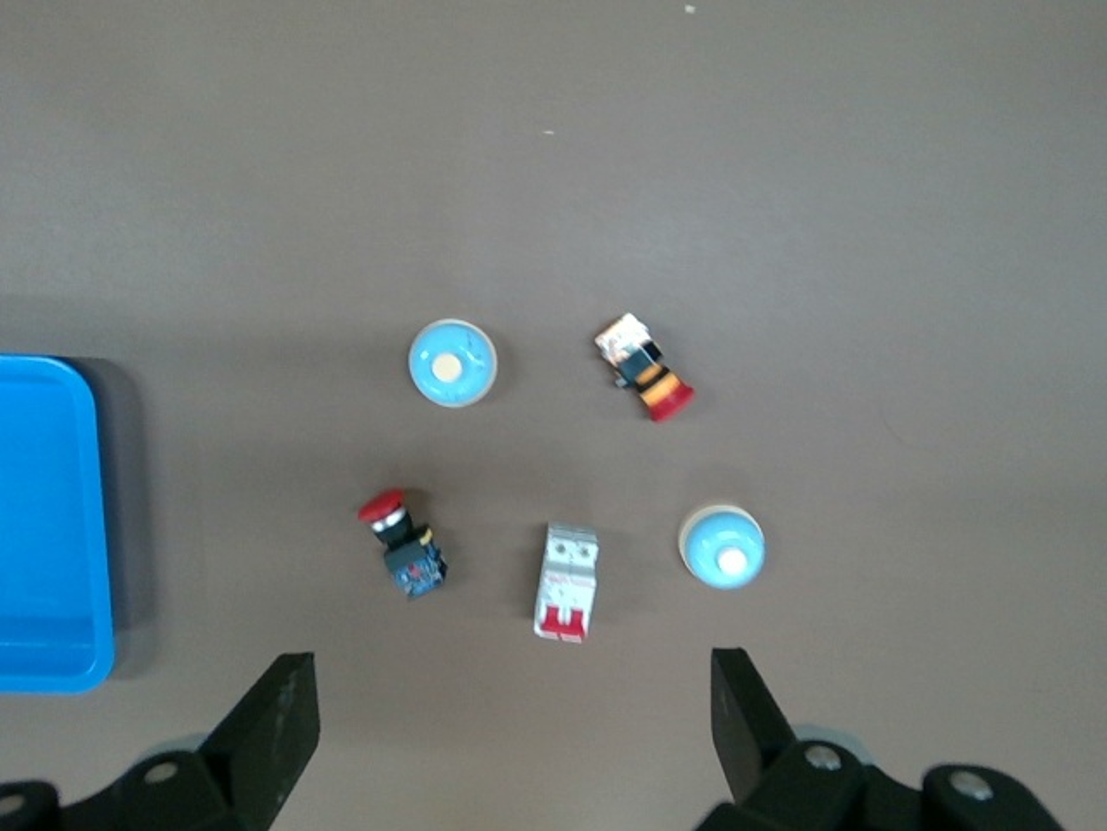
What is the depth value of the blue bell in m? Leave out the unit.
0.493
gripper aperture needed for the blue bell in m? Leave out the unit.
0.064
